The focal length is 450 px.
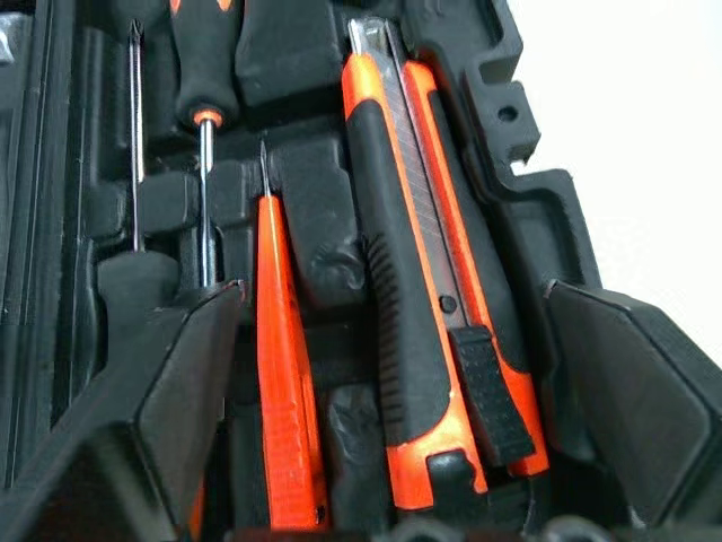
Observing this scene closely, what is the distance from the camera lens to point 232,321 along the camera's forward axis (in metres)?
0.099

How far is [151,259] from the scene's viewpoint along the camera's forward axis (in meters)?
0.124

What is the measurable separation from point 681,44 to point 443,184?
9.5cm

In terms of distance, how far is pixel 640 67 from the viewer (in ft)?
0.459

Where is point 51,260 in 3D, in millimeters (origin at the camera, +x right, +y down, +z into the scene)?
(-89, -3, 125)

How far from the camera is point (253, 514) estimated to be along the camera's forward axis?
0.350ft

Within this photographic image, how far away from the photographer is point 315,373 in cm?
11.9

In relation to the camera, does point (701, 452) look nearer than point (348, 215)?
Yes

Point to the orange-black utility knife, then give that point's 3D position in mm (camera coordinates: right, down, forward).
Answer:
[417, 305], at (13, 8, 105)

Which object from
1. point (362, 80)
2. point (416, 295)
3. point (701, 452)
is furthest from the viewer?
point (362, 80)

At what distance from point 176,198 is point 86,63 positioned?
0.224 ft

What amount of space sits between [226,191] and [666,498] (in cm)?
11.9

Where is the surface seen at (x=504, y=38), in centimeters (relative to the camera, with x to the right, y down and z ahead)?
(4.0, -6.5, 12.5)

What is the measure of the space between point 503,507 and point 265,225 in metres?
0.092

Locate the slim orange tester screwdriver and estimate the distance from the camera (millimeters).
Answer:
[281,384], 110 millimeters

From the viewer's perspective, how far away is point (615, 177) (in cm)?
13.1

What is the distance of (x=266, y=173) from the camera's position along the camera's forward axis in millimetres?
130

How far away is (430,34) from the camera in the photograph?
5.27 inches

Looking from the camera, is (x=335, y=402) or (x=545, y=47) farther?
(x=545, y=47)
